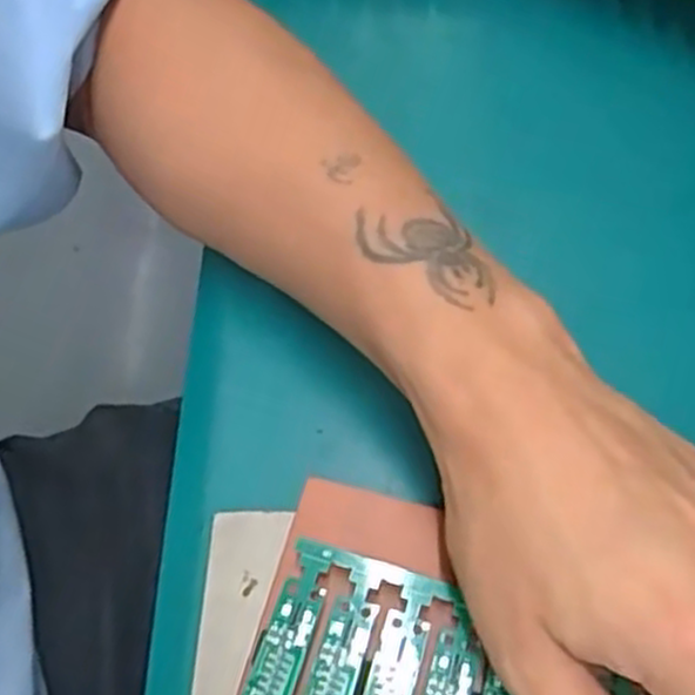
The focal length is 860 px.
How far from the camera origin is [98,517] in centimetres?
51.0

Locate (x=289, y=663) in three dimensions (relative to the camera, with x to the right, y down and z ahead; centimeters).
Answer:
(-1.6, 9.3, 27.1)

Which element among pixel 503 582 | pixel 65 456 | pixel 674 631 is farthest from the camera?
pixel 65 456

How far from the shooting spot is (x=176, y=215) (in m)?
0.33

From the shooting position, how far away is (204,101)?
300mm

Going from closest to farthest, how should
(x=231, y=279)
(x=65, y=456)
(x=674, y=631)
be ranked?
(x=674, y=631) → (x=231, y=279) → (x=65, y=456)

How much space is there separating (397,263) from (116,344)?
0.94 metres

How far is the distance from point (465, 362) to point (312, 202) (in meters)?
0.07

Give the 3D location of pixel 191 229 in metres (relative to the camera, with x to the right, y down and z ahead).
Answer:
(-0.058, -0.045, 0.330)

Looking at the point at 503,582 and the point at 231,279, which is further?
the point at 231,279

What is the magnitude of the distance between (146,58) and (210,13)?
32 millimetres

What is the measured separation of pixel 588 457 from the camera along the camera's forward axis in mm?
239

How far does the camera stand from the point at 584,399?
25.2 cm

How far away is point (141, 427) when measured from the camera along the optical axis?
0.56m

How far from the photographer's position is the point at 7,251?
3.735 feet

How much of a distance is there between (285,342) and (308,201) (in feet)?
0.21

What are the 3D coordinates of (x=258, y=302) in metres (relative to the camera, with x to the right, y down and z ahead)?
(-0.033, -0.018, 0.332)

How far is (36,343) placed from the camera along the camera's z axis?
3.782 feet

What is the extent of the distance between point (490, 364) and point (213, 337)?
0.419 feet

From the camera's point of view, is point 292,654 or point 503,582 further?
point 292,654

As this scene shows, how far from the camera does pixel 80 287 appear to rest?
3.743ft

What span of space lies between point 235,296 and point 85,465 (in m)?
0.24

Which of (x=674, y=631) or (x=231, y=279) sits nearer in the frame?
(x=674, y=631)
